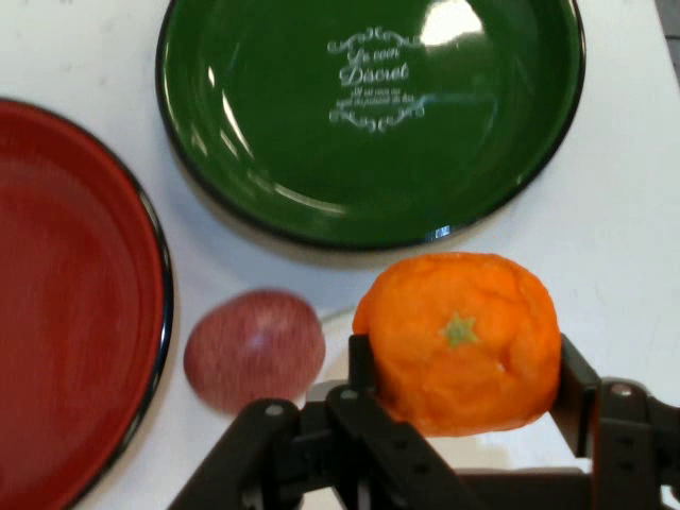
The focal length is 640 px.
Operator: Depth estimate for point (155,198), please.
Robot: Around 36.0 centimetres
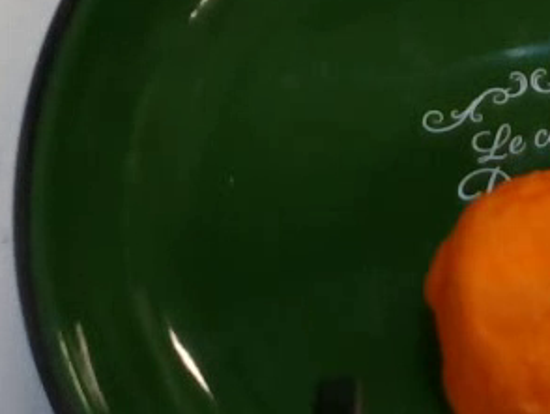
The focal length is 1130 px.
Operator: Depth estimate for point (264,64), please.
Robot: Around 27.9 centimetres
